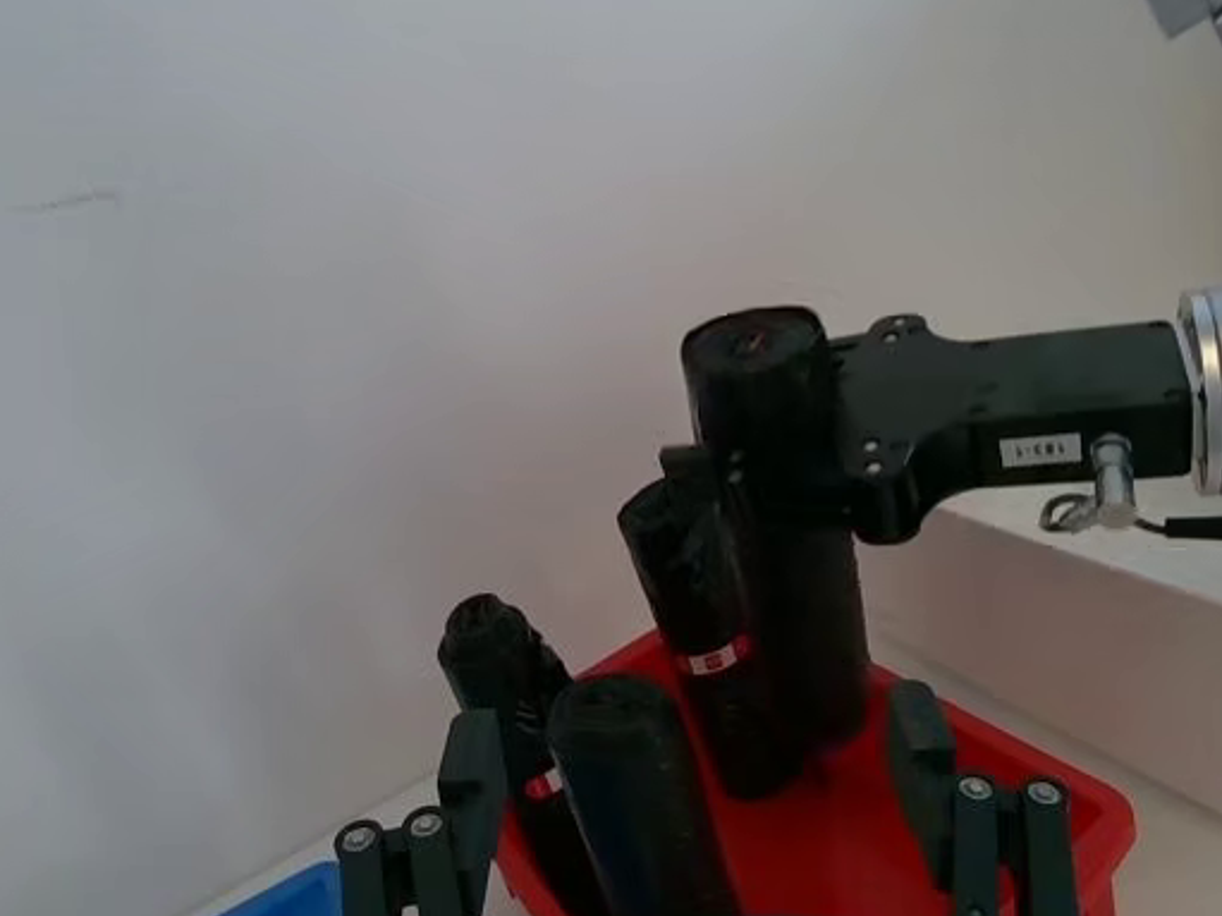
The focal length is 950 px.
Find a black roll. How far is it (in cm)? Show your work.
Location: (632, 811)
Endpoints: (578, 821), (699, 786)
Apparent size = sqrt((699 - 578)**2 + (821 - 786)**2) = 126 px
Actual size ~ 3.8 cm
Depth = focal length * actual size / apparent size = 950 * 3.8 / 126 = 28.7 cm
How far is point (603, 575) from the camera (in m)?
0.573
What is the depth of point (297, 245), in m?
0.459
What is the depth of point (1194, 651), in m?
0.336
